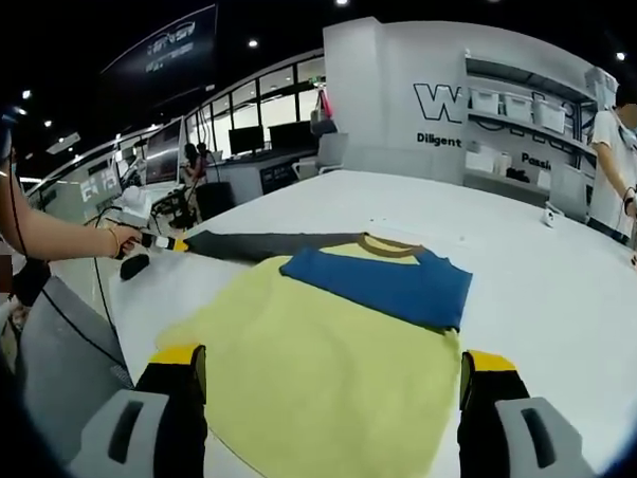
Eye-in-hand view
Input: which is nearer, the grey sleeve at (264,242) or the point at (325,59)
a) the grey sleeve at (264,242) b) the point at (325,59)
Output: a
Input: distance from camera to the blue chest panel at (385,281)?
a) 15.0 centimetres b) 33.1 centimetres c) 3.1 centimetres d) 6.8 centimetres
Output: b
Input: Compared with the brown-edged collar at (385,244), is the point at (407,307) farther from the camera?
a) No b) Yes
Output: a
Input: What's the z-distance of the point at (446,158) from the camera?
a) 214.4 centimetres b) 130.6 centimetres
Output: a
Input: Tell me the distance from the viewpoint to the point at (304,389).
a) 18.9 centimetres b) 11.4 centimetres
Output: a
